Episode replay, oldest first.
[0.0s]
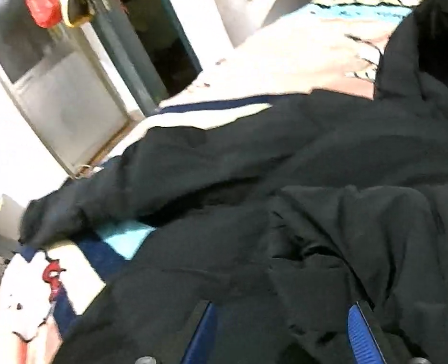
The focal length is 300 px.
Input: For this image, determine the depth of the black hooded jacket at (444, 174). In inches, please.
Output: 8.0 inches
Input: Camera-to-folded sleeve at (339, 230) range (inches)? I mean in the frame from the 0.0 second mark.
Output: 5.8 inches
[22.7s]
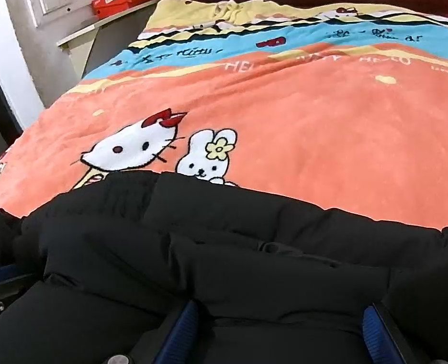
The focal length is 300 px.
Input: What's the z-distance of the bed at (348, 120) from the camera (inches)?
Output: 13.0 inches
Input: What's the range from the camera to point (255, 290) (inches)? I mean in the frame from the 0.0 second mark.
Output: 6.9 inches
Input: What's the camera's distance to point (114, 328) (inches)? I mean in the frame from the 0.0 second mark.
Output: 7.6 inches
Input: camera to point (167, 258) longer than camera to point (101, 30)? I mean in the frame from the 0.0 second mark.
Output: No
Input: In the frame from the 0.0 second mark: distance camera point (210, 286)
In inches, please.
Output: 7.5 inches
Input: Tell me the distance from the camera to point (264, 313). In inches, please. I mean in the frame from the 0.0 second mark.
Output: 6.2 inches
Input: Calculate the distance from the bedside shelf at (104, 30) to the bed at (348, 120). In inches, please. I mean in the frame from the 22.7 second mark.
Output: 44.3 inches
